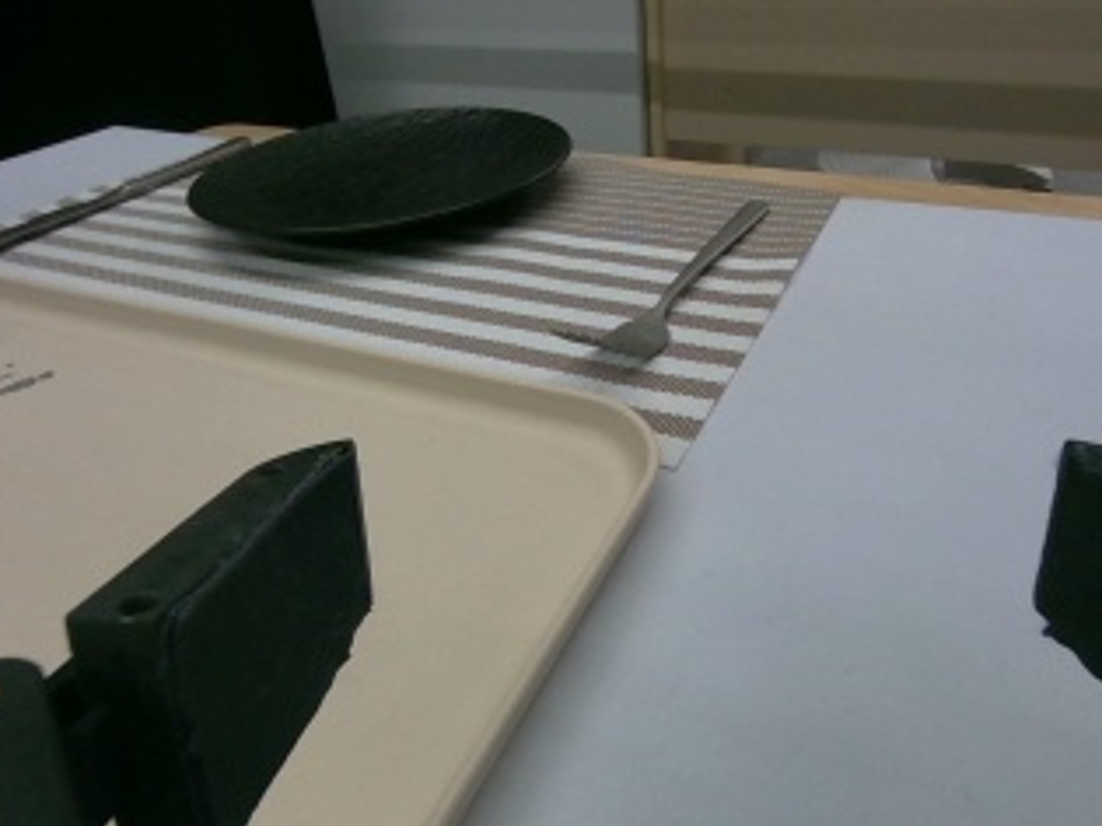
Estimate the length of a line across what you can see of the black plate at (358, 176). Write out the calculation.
Real size ≈ 20.1 cm
Opposite edges: (190, 205), (566, 142)
Size in pixels = sqrt((566 - 190)^2 + (205 - 142)^2) = 381 px
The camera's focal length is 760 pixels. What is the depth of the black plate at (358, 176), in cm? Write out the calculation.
Depth = focal length * real size / size in pixels = 760 * 20.1 / 381 = 40.1 cm
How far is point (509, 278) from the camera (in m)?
0.342
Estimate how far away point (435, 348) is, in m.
0.296
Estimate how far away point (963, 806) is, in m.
0.146
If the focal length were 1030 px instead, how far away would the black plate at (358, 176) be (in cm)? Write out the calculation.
Depth = focal length * real size / size in pixels = 1030 * 20.1 / 381 = 54.3 cm
